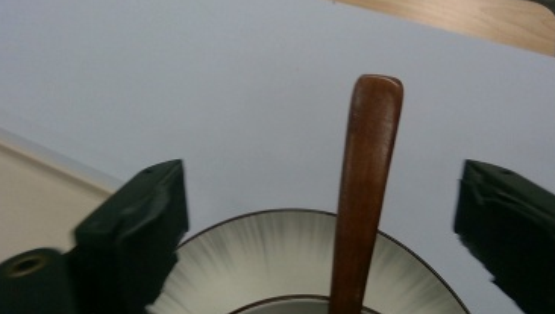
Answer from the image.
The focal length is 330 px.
Is the camera closer to the surface at column 228, row 248 than to the surface at column 291, row 185? Answer yes or no.
yes
How far is the wooden spoon at column 366, row 196 from the pale ceramic plate at column 275, row 255 in mm?
91 millimeters
is the pale ceramic plate at column 275, row 255 further away than 400 millimeters from cam
Answer yes or no.
no
Along the viewing direction, how far away is the wooden spoon at column 366, row 196 in mm?
102 millimeters
For this photo, is the surface at column 49, row 122 or the surface at column 452, row 20 closer to the camera?
the surface at column 49, row 122
Not the pixel distance, the real one: how far is the surface at column 228, row 248 from the surface at column 391, row 217 in mm?
100 millimeters
Distance of the surface at column 391, row 217 from the lens in mm?
200 millimeters
